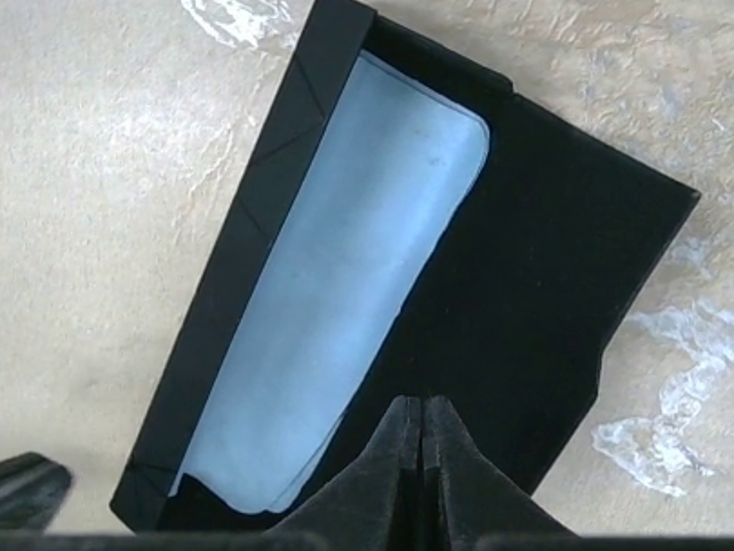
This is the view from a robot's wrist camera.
the spot at pixel <53, 296> depth (from camera):
0.237 m.
lens-to-spot at pixel <193, 183> distance:
0.220 m.
Euclidean the spot at pixel <53, 296>–the spot at pixel <497, 60>:
0.156 m.
